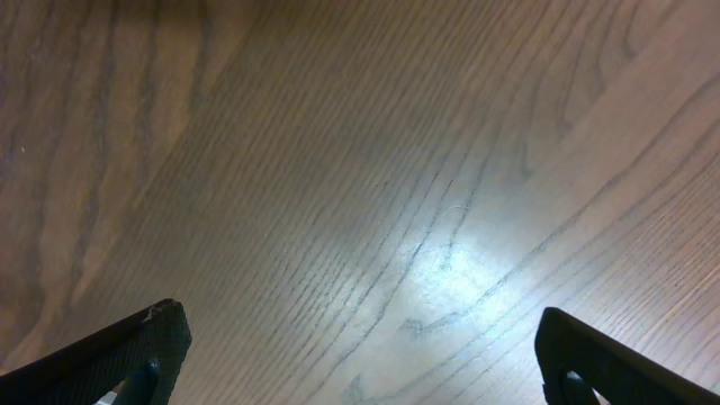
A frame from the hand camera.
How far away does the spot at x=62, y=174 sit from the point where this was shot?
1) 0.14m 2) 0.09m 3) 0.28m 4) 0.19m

4)

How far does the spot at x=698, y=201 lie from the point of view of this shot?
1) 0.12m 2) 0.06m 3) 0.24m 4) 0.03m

3)

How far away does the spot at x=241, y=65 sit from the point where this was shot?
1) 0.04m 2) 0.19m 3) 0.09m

2)

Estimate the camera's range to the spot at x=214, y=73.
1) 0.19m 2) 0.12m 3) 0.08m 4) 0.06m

1)

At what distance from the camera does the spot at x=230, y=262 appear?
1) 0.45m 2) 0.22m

2)

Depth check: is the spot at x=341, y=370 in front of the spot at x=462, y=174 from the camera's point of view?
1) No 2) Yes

1)

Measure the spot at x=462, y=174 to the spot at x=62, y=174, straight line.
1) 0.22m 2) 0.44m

1)

